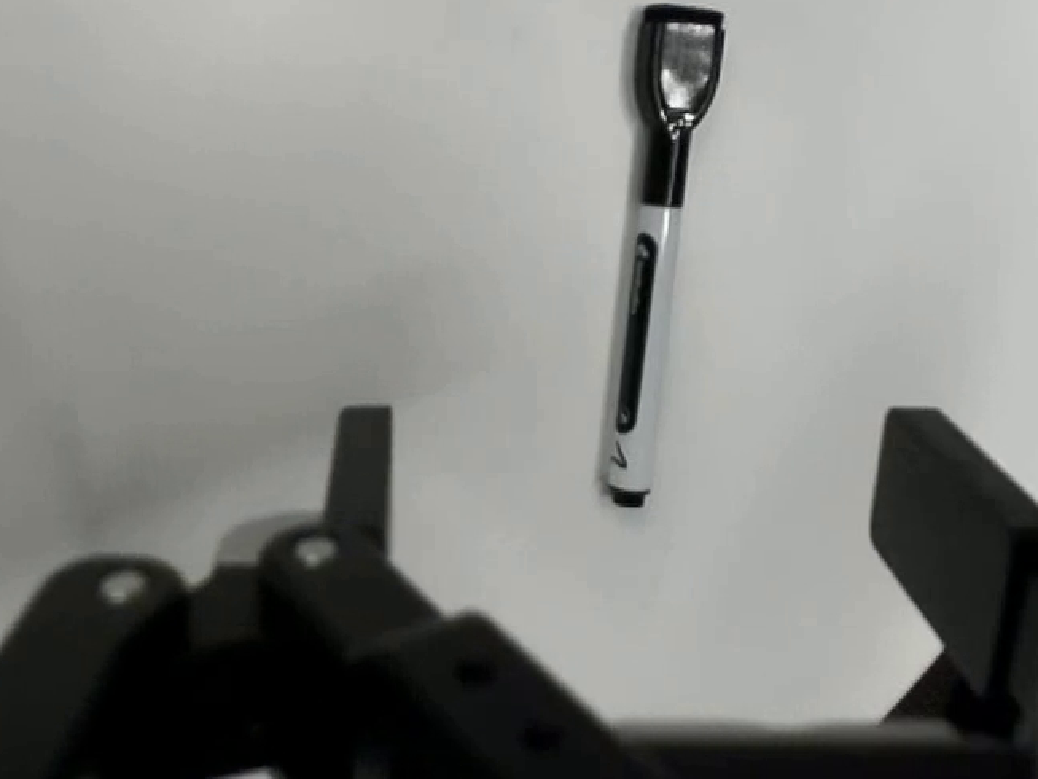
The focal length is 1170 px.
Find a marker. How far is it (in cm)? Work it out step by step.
Location: (682, 32)
Opposite edges: (618, 503), (685, 6)
Apparent size = sqrt((685 - 618)^2 + (503 - 6)^2) = 501 px
Real size ≈ 12.6 cm
Distance from the camera = focal length * real size / apparent size = 1170 * 12.6 / 501 = 29.4 cm
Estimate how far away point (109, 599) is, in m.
0.110
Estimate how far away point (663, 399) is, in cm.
30.7
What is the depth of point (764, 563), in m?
0.322
